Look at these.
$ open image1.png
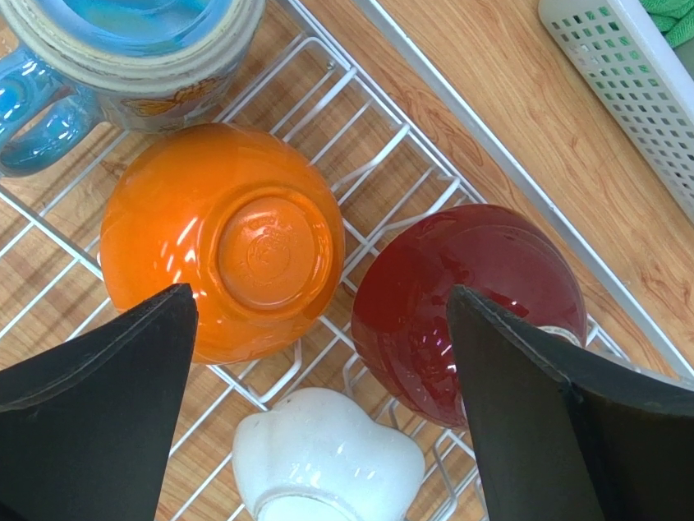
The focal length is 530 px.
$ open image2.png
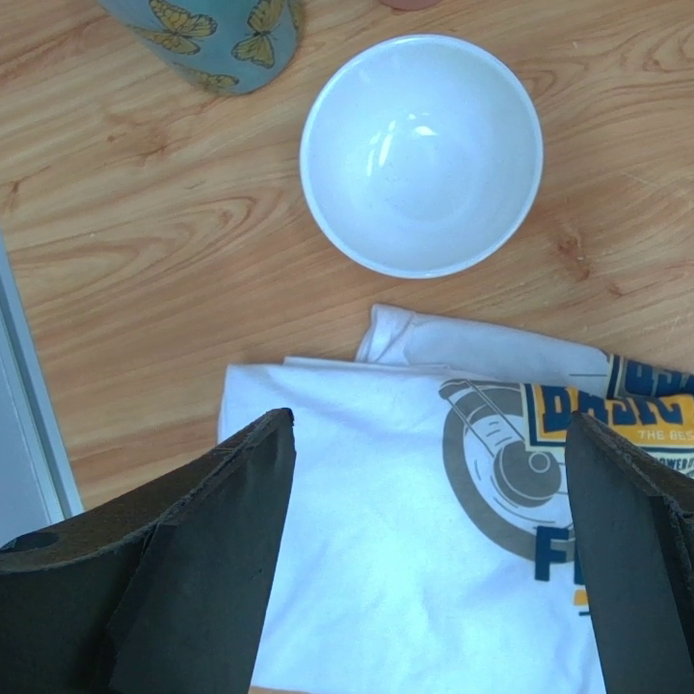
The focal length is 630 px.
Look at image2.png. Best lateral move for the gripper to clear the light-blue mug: right.
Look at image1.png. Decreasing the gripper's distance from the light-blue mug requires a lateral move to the left.
